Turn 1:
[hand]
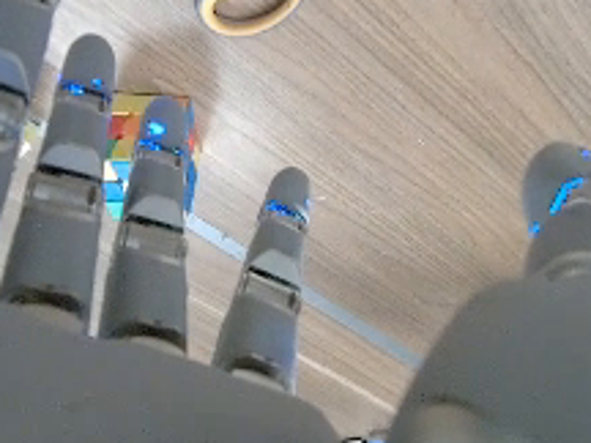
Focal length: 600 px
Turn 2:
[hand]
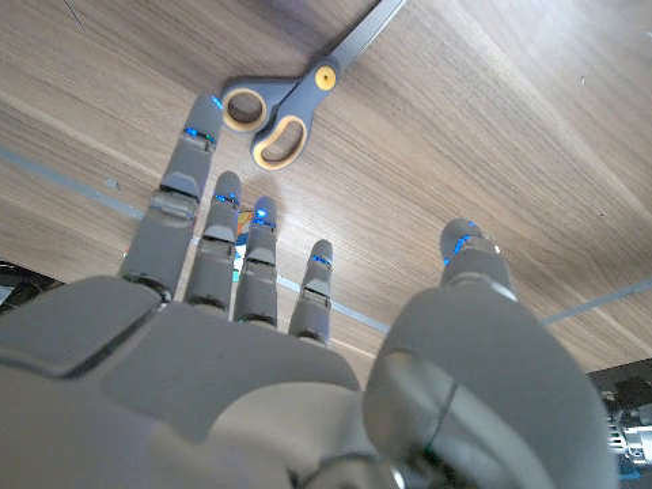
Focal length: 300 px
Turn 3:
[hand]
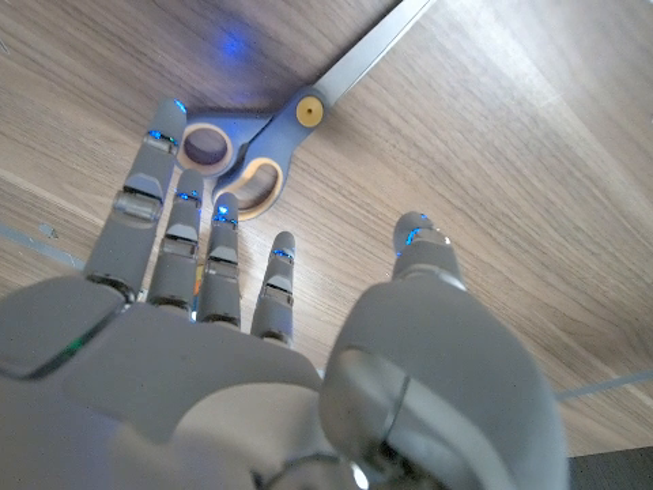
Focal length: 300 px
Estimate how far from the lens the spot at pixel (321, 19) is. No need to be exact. 0.17 metres
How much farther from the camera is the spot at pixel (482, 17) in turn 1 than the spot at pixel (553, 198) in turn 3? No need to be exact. 0.10 metres
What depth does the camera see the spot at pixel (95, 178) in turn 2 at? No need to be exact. 0.36 metres
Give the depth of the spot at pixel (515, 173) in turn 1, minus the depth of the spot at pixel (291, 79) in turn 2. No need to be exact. 0.19 metres
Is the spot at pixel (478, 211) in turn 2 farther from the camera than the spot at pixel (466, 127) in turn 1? nope
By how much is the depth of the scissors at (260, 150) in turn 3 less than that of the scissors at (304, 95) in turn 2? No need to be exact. 0.05 metres
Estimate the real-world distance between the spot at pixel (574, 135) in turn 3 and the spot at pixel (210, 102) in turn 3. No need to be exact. 0.23 metres
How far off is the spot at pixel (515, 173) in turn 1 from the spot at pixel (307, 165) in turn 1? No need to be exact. 0.15 metres
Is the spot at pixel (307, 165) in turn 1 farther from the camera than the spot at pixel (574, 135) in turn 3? yep
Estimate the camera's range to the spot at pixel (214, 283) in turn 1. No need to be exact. 0.63 metres
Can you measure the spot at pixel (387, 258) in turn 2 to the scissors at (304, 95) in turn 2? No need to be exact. 0.24 metres
